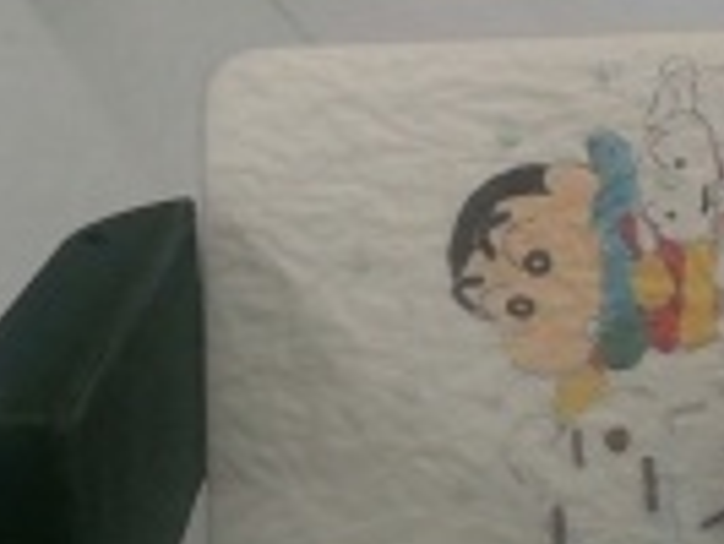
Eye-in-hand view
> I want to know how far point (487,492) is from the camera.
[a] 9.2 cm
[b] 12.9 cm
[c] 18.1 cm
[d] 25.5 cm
a
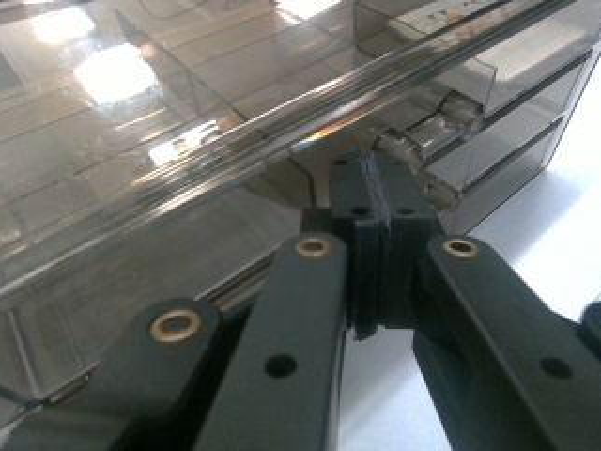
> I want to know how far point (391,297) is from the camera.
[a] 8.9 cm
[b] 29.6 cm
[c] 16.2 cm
a
